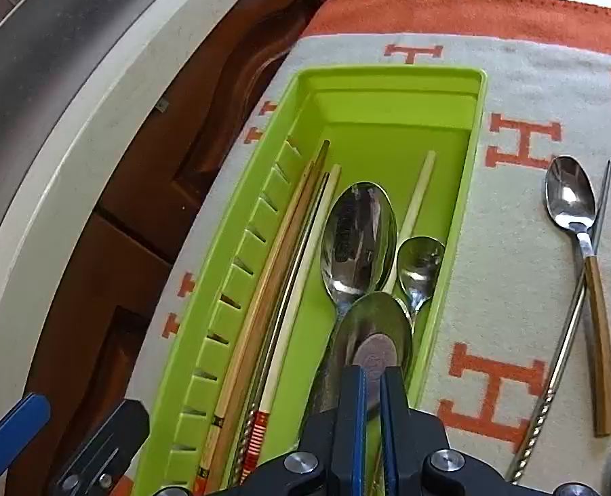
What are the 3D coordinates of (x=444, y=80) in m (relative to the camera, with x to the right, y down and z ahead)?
(0.075, -0.096, 0.213)

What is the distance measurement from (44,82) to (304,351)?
260mm

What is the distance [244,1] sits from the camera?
346 millimetres

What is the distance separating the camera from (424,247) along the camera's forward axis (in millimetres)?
198

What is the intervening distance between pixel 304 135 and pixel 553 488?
0.242 meters

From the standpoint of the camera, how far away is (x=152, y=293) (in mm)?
333

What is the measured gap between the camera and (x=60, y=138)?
0.243m

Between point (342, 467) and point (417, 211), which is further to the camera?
point (417, 211)

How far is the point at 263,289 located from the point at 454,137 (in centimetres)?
14.5

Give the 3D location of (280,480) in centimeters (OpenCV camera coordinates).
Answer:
(-0.6, 4.4, 7.2)

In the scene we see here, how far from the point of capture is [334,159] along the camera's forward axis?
262 mm

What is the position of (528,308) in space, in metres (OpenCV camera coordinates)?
(0.107, 0.029, 0.179)

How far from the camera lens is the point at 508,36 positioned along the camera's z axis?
266 millimetres

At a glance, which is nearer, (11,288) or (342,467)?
(342,467)

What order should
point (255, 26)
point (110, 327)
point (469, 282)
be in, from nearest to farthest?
point (469, 282) < point (110, 327) < point (255, 26)

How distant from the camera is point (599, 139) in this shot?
0.660 ft

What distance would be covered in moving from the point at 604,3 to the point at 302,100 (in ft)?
0.967

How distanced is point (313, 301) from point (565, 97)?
20.9 cm

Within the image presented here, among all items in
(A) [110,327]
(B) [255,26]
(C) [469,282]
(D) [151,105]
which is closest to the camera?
(C) [469,282]

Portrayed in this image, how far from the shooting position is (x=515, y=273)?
189 mm

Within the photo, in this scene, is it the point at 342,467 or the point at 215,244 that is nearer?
the point at 342,467

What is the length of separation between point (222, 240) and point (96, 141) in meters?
0.118

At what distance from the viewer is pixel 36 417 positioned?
17.6 centimetres
